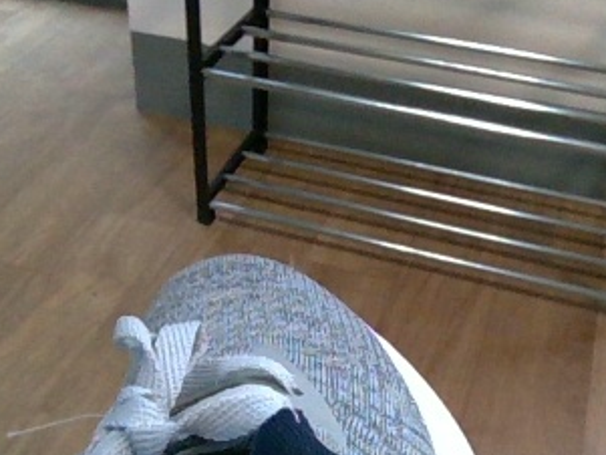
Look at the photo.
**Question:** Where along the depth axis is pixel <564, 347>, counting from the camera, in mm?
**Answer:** About 813 mm.

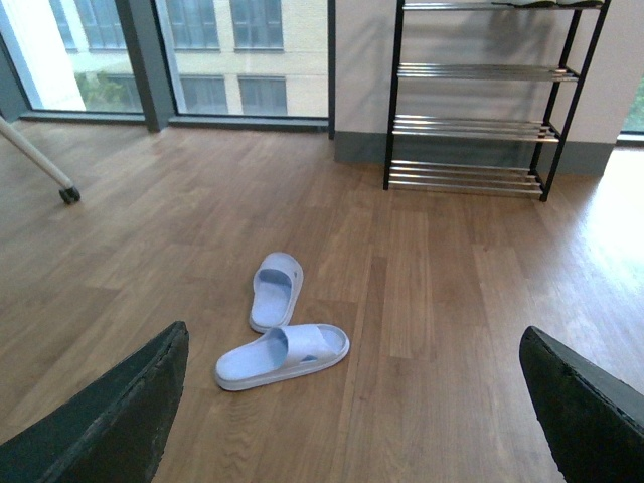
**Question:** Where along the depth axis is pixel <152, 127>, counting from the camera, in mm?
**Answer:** About 1927 mm.

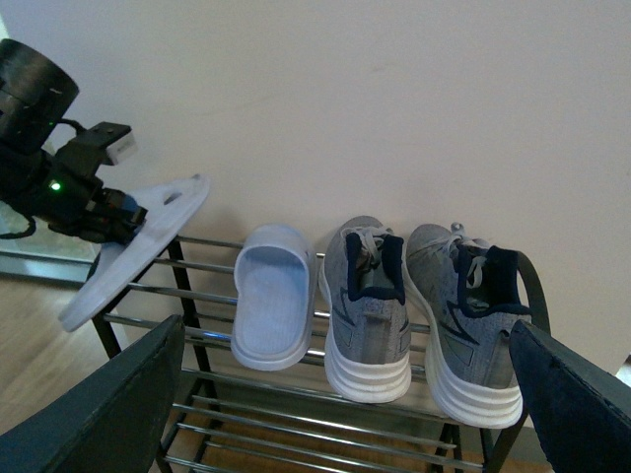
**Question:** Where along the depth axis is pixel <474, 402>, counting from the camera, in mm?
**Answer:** About 306 mm.

